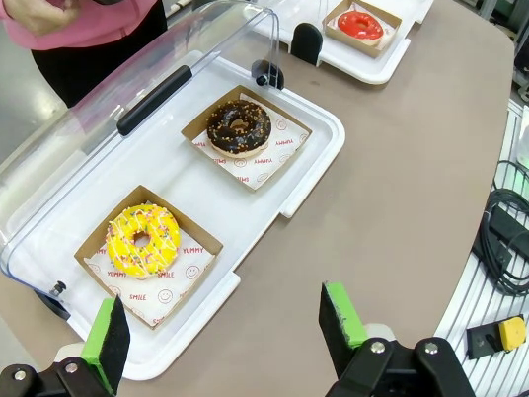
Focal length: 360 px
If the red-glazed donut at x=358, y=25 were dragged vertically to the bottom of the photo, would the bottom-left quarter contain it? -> no
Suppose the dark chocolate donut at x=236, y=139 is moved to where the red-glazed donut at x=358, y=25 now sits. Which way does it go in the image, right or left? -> right
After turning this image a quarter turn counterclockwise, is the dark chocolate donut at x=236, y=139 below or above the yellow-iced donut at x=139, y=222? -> above
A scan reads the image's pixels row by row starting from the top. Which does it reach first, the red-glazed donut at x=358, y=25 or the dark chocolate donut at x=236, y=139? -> the red-glazed donut
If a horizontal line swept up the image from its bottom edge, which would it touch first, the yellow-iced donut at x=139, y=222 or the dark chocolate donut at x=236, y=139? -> the yellow-iced donut
